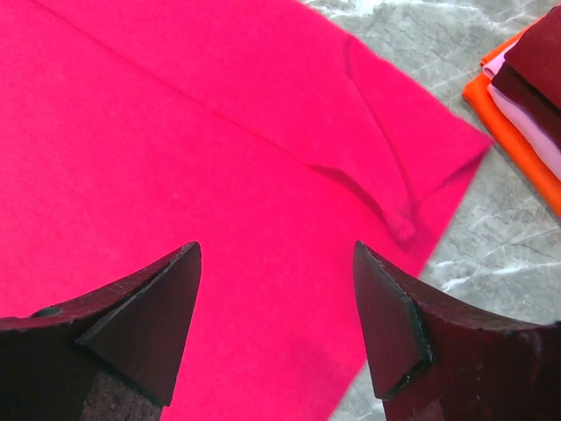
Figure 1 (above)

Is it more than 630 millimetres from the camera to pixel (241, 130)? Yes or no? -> no
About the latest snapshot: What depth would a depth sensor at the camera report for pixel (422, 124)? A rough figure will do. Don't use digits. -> two hundred fifty millimetres
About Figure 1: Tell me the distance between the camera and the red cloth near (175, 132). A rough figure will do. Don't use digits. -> two hundred sixty-two millimetres
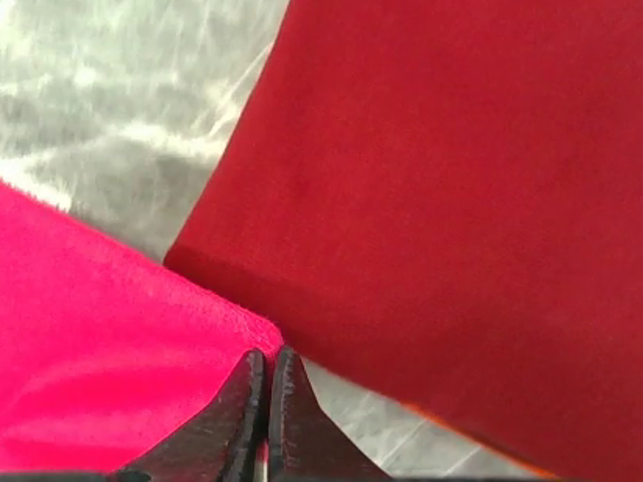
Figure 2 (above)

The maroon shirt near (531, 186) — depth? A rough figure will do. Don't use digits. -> one hundred eighty-four millimetres
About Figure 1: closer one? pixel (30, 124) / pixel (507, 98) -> pixel (507, 98)
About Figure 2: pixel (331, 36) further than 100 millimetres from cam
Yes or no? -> yes
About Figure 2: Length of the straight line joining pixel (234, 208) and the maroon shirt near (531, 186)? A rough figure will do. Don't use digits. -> eighty-seven millimetres
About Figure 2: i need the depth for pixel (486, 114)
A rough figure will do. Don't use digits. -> one hundred ninety millimetres
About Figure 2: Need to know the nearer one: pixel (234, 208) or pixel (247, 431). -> pixel (247, 431)
